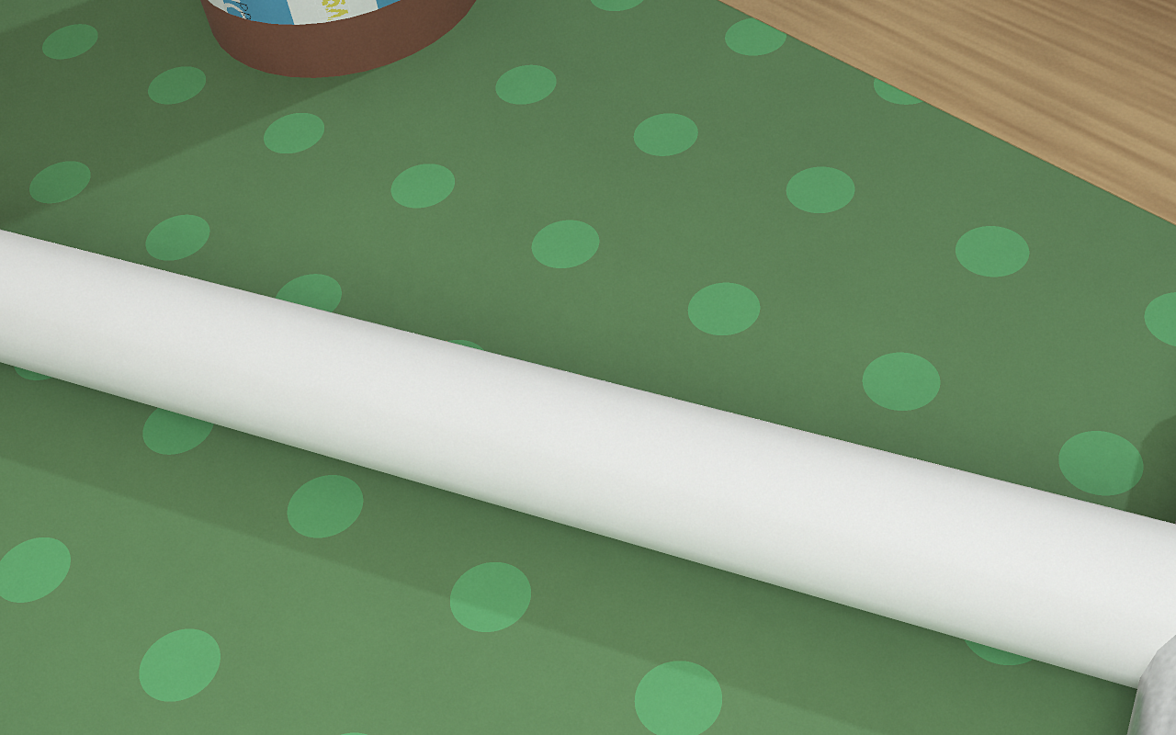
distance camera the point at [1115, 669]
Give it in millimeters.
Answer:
223mm
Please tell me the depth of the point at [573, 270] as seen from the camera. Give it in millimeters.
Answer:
307mm
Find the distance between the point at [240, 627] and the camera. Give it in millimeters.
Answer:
261mm
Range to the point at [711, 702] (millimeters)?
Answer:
242mm
